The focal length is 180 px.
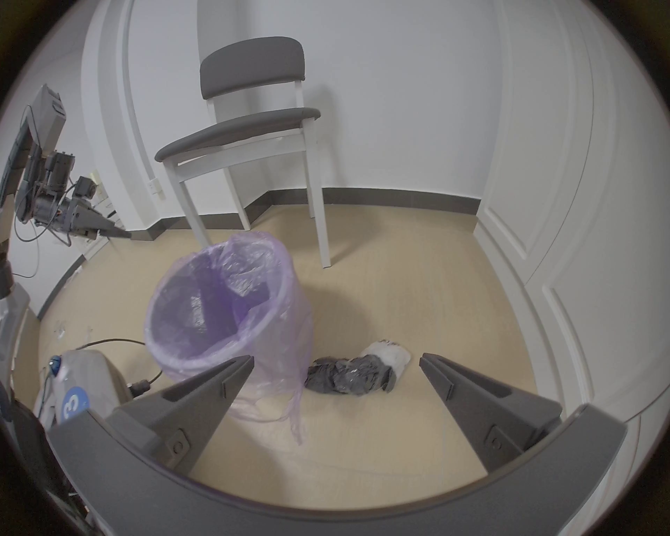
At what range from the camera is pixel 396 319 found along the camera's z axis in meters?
0.42

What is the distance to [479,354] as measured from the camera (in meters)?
0.32

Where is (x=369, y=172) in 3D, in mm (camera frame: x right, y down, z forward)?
(166, -461, 807)

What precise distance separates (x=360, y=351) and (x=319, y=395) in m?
0.13

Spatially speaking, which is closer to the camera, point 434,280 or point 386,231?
point 434,280

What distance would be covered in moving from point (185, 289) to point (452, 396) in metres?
0.35

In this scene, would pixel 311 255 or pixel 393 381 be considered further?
pixel 311 255

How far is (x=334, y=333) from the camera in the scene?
412 millimetres

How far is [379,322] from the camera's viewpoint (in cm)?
42.1

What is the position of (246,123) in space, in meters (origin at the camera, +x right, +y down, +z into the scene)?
(-0.171, -0.281, 0.270)

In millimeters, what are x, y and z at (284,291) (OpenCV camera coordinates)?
(-56, 26, 198)

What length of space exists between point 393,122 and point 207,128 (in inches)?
28.15

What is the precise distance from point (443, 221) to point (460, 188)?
201 millimetres

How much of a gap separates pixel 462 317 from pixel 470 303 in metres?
0.06

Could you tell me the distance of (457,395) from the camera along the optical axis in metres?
0.06

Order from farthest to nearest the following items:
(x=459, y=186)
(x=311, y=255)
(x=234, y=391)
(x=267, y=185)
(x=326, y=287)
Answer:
(x=267, y=185) → (x=459, y=186) → (x=311, y=255) → (x=326, y=287) → (x=234, y=391)

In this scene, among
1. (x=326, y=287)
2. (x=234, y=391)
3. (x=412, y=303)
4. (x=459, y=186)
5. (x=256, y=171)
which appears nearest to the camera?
(x=234, y=391)

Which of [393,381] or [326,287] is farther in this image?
[326,287]

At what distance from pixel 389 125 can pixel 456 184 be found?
0.42 m

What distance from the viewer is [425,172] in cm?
73.7

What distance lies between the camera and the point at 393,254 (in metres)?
0.60

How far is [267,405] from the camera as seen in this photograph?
0.30 metres

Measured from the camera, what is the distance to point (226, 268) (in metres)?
0.30
